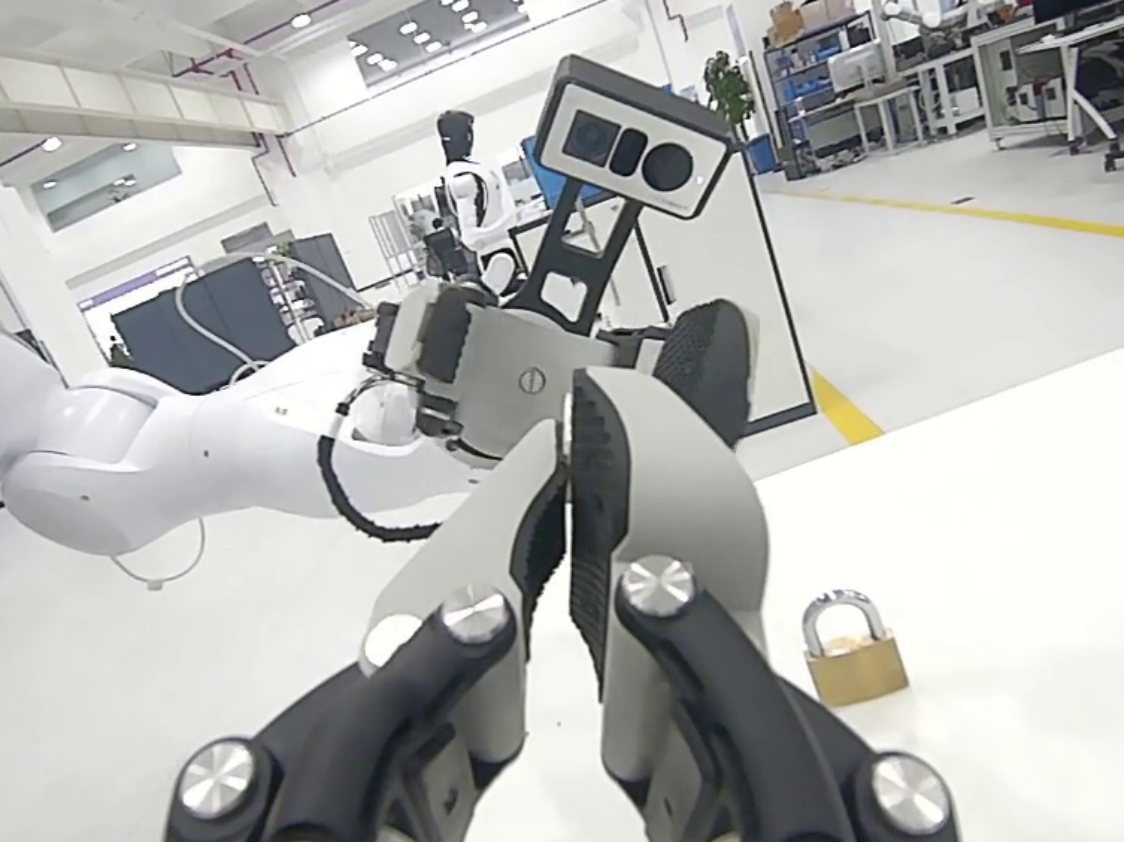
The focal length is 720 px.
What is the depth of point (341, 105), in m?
6.414
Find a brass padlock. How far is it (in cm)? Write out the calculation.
Pixel: (850, 668)
Endpoints: (807, 660), (888, 633)
Size in pixels = sqrt((888 - 807)^2 + (660 - 633)^2) = 85 px
Physical size: about 4.0 cm
Depth = focal length * physical size / size in pixels = 720 * 4.0 / 85 = 33.9 cm
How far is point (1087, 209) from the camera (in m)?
3.271
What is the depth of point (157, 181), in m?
6.009
